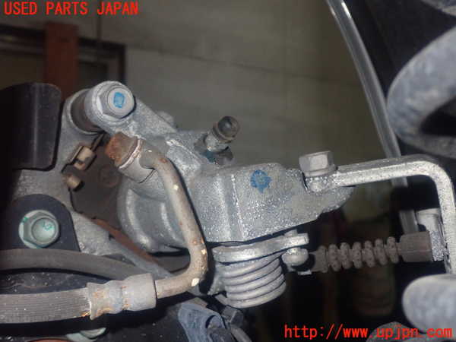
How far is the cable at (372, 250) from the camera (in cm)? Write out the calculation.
Edges: (313, 258), (431, 246)
True size ≈ 4.9 cm
Size in pixels = √((431 - 313)² + (258 - 246)²) = 119 px
Focal length ≈ 580 px
Depth = focal length · true size / size in pixels = 580 · 4.9 / 119 = 23.9 cm
